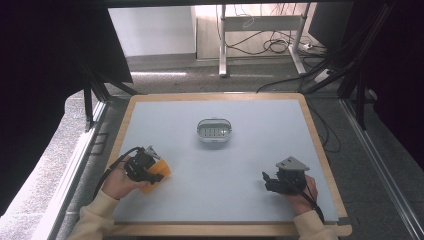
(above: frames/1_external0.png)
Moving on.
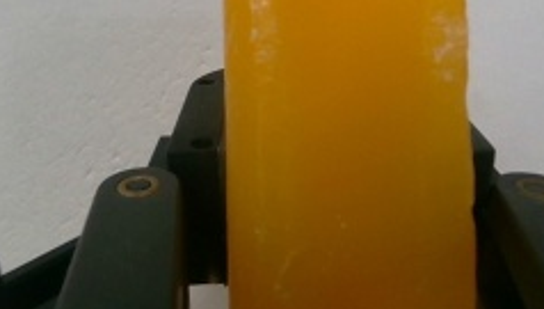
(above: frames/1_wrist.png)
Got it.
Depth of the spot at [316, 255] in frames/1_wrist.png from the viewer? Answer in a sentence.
The spot at [316, 255] in frames/1_wrist.png appears at a camera distance of 0.073 m.
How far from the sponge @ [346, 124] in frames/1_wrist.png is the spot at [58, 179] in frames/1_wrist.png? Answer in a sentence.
The sponge @ [346, 124] in frames/1_wrist.png lies at a distance from the spot at [58, 179] in frames/1_wrist.png of about 0.107 m.
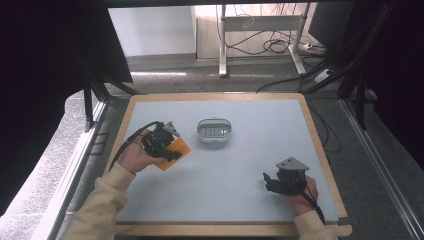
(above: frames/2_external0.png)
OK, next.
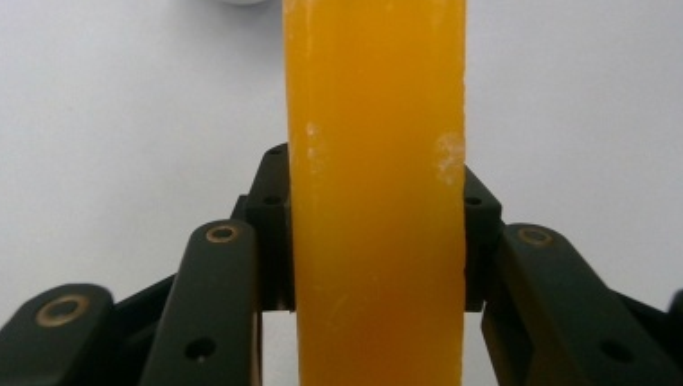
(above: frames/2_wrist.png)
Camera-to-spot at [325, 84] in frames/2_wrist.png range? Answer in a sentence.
The scene depth at the spot at [325, 84] in frames/2_wrist.png is 0.070 m.
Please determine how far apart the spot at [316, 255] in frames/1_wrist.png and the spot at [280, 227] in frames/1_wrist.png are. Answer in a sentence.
In the real scene, the spot at [316, 255] in frames/1_wrist.png and the spot at [280, 227] in frames/1_wrist.png are separated by 0.007 m, point to point.
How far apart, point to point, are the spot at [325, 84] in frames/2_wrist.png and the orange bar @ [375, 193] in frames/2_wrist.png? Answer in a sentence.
Measured point to point, the spot at [325, 84] in frames/2_wrist.png and the orange bar @ [375, 193] in frames/2_wrist.png are 0.022 m apart.
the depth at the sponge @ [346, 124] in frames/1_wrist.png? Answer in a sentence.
The range from the camera to the sponge @ [346, 124] in frames/1_wrist.png is 0.071 m.
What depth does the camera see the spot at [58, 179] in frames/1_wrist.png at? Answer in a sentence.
From where the picture was taken, the spot at [58, 179] in frames/1_wrist.png is about 0.148 m away.
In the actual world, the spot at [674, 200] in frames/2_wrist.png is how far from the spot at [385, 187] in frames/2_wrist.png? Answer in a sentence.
The actual distance between the spot at [674, 200] in frames/2_wrist.png and the spot at [385, 187] in frames/2_wrist.png is close to 0.216 m.
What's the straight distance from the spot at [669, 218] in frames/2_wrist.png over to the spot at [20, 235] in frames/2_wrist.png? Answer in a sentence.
distance from the spot at [669, 218] in frames/2_wrist.png to the spot at [20, 235] in frames/2_wrist.png is roughly 0.357 m
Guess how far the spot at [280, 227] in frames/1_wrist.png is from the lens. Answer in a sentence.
The spot at [280, 227] in frames/1_wrist.png appears at a camera distance of 0.073 m.
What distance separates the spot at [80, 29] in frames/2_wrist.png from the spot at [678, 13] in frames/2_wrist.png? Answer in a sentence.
The distance separating the spot at [80, 29] in frames/2_wrist.png and the spot at [678, 13] in frames/2_wrist.png is roughly 0.353 m.
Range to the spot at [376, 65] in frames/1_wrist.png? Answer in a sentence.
The depth of the spot at [376, 65] in frames/1_wrist.png is 0.070 m.
